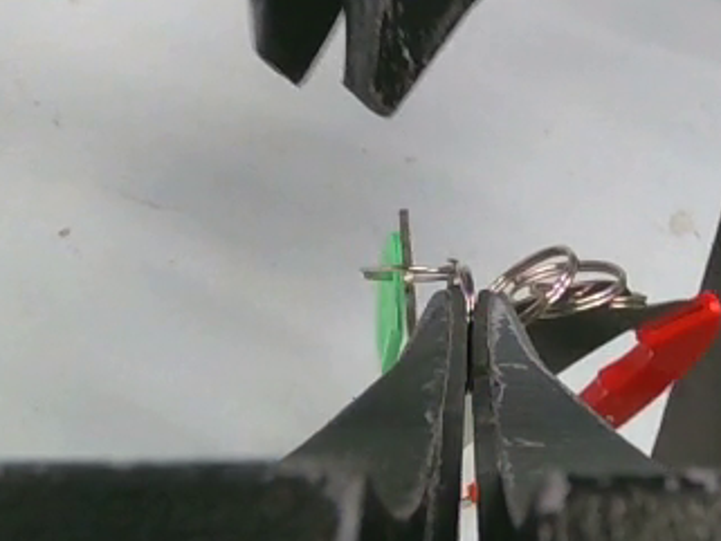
In the real scene, the point at (398,187) and the point at (281,95) are separated by 7 centimetres, point to point.
In the real scene, the point at (373,156) and the point at (461,225) are separated by 5 centimetres, point to point.
In the real scene, the point at (632,519) and the point at (598,28) are separated by 42 centimetres, point to point.
From the lens, the point at (598,28) is about 42 centimetres away.
The distance between the lens and the point at (398,187) is 38 centimetres.
